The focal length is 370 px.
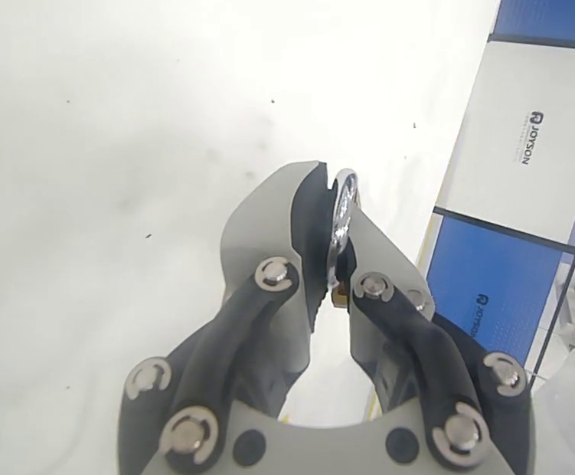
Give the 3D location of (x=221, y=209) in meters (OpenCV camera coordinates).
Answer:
(-0.034, -0.015, 0.197)

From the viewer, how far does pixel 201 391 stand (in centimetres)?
7.3

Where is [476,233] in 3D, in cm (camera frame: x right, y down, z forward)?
(155.2, -2.3, 285.4)

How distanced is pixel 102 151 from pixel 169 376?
9.3cm

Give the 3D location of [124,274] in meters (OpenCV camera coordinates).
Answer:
(-0.069, 0.015, 0.167)

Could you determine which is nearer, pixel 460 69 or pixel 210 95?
pixel 210 95

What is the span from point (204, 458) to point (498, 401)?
5.3 cm

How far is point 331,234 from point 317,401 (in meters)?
0.40

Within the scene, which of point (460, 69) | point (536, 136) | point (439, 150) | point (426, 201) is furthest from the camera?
point (536, 136)

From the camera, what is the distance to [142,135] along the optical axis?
14.7 cm

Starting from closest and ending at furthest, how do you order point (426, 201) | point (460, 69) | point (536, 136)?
point (460, 69) → point (426, 201) → point (536, 136)

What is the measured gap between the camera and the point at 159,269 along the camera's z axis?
18.1cm

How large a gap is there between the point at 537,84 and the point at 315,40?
3.04m

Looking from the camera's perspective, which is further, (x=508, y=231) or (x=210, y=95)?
(x=508, y=231)

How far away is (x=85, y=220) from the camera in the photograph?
14.4cm

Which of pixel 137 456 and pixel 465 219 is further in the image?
pixel 465 219

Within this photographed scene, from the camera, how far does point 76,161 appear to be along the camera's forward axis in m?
0.13

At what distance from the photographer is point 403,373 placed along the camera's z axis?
0.08 meters

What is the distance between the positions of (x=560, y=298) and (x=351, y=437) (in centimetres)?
332.2

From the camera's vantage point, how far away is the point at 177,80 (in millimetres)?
149

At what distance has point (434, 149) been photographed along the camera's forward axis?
483 millimetres

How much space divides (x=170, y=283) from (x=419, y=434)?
15.0cm

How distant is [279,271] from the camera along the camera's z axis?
0.301 feet
